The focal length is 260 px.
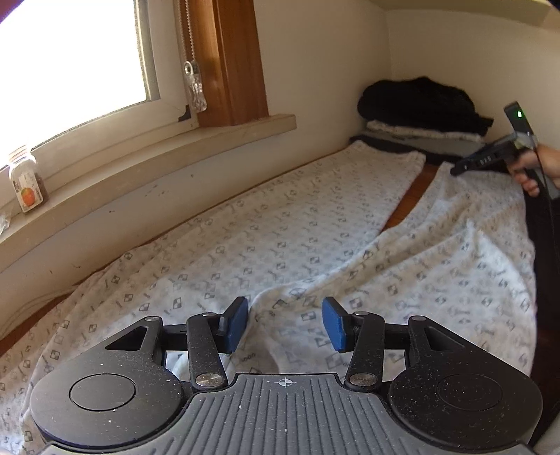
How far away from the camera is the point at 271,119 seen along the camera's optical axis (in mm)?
385

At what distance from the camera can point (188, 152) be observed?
300 mm

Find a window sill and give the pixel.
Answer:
(140,158)

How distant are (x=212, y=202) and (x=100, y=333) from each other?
259 mm

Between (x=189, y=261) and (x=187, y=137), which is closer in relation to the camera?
(x=189, y=261)

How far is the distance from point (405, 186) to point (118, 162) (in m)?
0.436

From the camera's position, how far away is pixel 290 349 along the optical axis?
138 millimetres

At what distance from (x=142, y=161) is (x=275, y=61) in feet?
0.950

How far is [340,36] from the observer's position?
18.43 inches

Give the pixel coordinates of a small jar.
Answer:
[26,182]

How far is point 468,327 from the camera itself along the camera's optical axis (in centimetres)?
15.4

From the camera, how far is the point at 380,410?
49 mm

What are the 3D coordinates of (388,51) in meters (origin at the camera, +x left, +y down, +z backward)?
(-0.332, -0.614, -0.639)

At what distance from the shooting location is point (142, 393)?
0.050m

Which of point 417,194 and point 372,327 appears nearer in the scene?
point 372,327

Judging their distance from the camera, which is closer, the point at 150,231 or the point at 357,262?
the point at 357,262

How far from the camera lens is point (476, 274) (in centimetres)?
19.4

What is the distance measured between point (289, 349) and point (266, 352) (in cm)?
1.3

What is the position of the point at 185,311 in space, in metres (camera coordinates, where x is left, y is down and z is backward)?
(0.087, 0.061, -0.208)
